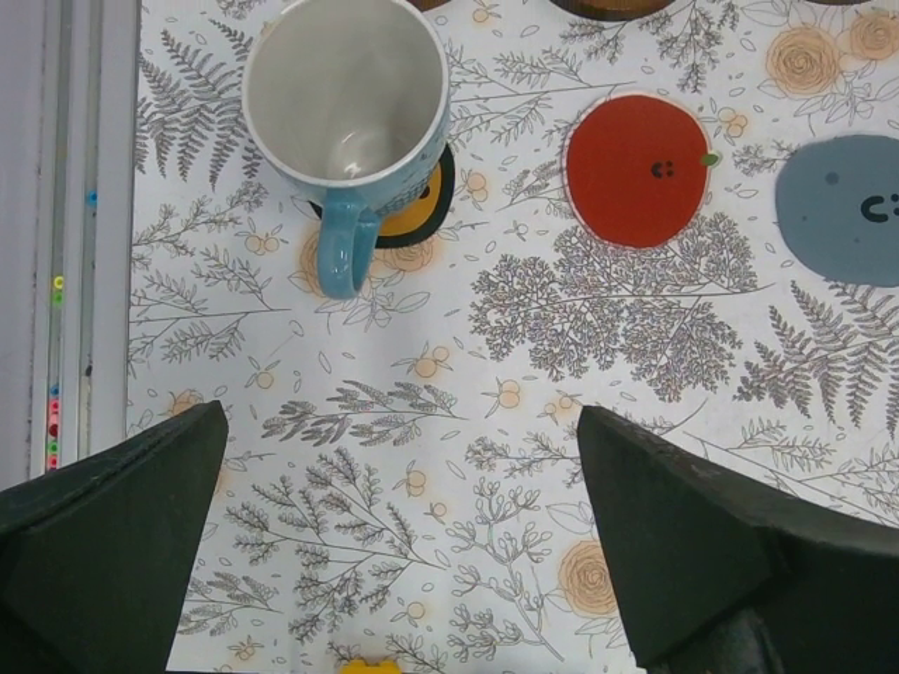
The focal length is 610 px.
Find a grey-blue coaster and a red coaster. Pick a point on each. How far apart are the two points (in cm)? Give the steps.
Grey-blue coaster: at (861, 211), depth ≈ 32.2 cm
Red coaster: at (638, 162), depth ≈ 33.1 cm
Offset in the image plane ≈ 12.1 cm
Depth offset = 33.1 - 32.2 = 0.9 cm
Total distance = sqrt(offset in the image plane^2 + depth offset^2) = sqrt(12.1^2 + 0.9^2) = 12.1 cm
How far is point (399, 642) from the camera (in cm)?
32.1
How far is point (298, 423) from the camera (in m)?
0.33
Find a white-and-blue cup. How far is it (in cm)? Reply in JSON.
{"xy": [349, 70], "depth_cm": 28.9}
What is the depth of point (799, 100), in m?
0.33
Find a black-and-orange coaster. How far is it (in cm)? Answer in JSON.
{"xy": [415, 223], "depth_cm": 33.5}
